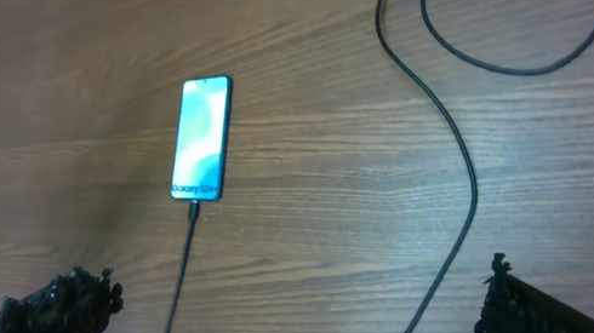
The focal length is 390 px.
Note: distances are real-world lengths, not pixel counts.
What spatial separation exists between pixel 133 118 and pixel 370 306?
411mm

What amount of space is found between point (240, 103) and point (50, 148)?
1.205ft

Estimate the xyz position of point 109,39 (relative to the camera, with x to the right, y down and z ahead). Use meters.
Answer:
(-0.300, -0.204, 0.620)

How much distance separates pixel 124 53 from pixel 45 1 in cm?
27.6

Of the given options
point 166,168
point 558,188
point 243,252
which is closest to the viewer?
point 558,188

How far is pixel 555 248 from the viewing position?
0.328 m

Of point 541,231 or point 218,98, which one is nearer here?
point 541,231

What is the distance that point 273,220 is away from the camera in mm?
443

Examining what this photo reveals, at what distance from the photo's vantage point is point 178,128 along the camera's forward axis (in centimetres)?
51.7

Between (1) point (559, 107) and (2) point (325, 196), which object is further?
(2) point (325, 196)

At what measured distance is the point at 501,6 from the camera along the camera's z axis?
374 mm

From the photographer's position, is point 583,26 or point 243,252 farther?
point 243,252

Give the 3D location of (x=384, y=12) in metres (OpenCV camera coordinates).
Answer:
(0.097, -0.170, 0.425)

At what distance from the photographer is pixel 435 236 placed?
0.370 m

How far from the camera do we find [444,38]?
1.291 ft

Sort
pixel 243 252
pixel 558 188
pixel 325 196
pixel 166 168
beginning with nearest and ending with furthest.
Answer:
pixel 558 188 < pixel 325 196 < pixel 243 252 < pixel 166 168

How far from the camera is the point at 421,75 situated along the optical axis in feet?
1.304

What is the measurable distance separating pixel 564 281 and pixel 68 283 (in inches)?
14.41

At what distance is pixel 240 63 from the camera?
0.499 m

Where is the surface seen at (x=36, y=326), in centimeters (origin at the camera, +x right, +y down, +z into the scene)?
(-4.7, 2.9, 7.1)

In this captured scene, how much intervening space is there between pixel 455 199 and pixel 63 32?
2.278 feet

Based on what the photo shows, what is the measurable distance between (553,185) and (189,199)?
387 millimetres

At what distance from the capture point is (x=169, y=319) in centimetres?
48.3
